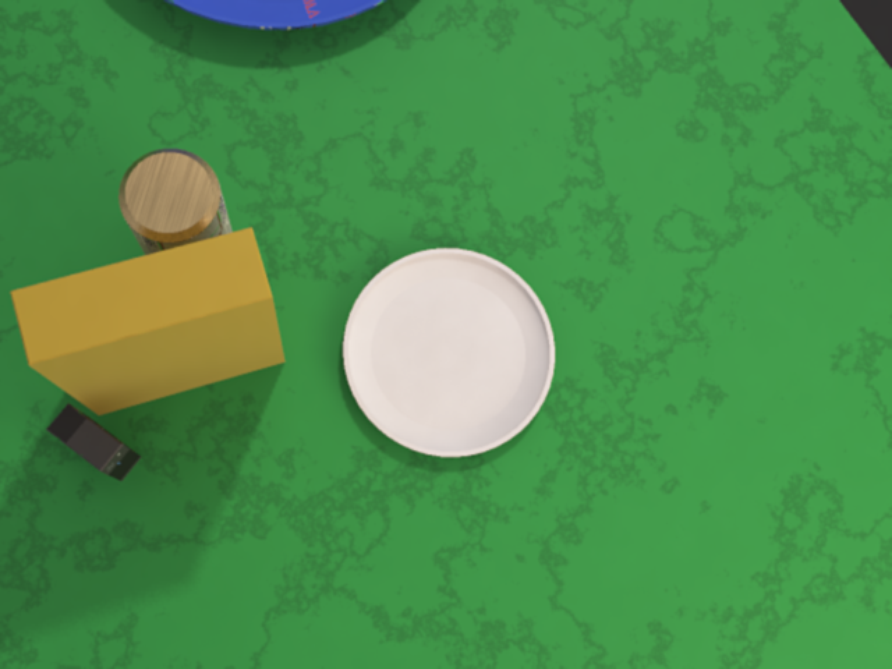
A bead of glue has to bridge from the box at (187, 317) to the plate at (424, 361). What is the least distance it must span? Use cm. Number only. 4
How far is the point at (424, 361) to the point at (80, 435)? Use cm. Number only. 22
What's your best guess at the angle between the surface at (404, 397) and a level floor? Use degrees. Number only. 0
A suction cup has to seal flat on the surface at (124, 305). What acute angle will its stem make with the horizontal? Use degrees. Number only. 90
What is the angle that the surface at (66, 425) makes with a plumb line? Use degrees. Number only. 90
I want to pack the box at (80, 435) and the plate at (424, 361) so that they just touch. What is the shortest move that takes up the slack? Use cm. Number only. 14
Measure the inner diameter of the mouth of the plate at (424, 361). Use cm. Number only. 13
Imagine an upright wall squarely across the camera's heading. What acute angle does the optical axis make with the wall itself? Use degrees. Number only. 14
